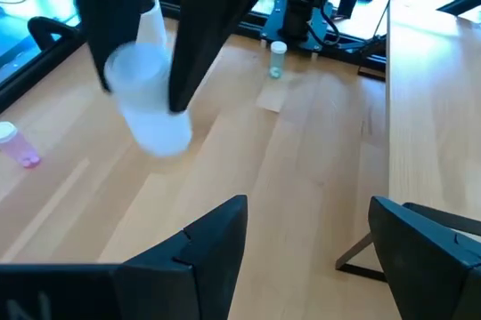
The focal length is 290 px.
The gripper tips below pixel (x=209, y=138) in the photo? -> Yes.
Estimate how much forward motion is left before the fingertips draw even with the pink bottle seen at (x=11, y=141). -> The remaining forward travel before the fingers are even with the pink bottle seen at (x=11, y=141) is 22.6 centimetres.
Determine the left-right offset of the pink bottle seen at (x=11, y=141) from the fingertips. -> The TCP must translate sideways to align with the pink bottle seen at (x=11, y=141), by 33.0 centimetres left.
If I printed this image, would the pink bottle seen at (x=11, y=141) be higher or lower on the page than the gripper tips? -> The pink bottle seen at (x=11, y=141) is higher in the image.
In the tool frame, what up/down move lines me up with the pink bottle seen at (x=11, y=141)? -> For the arm to point straight at the pink bottle seen at (x=11, y=141), its up/down shift in gripper coordinates is 3.6 centimetres down.
